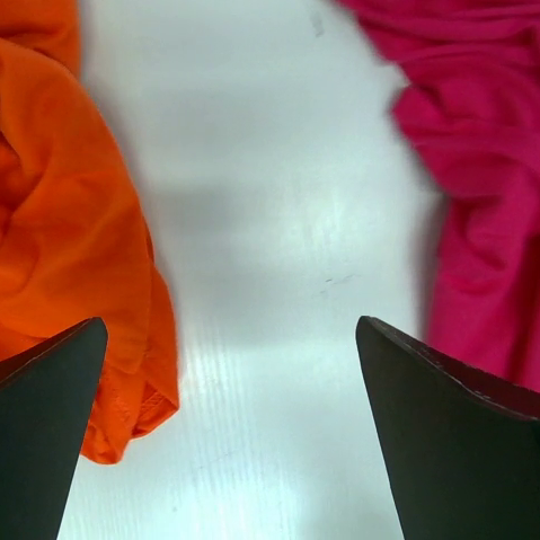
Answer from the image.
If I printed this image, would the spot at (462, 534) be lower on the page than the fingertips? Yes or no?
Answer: Yes.
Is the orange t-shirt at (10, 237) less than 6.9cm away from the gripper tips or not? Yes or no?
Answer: No.
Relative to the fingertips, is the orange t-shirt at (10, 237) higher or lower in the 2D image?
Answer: Higher.
